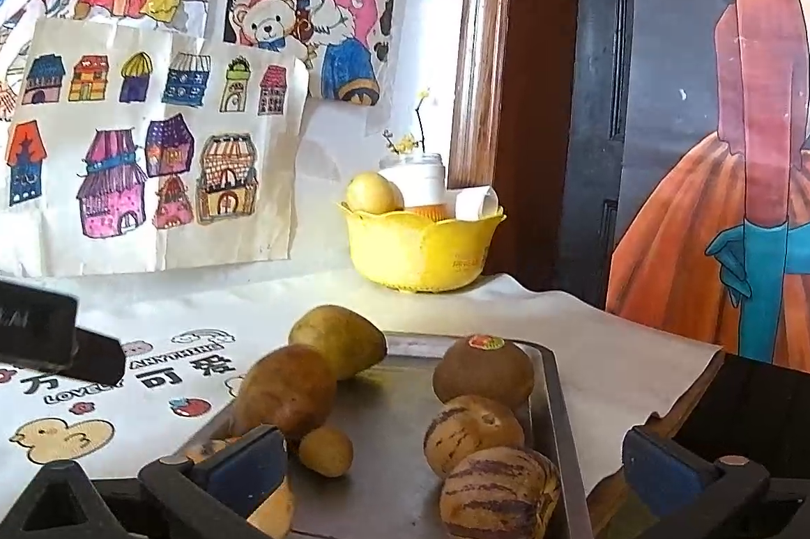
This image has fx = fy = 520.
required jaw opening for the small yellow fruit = 29 mm
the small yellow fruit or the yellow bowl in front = the small yellow fruit
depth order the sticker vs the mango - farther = the sticker
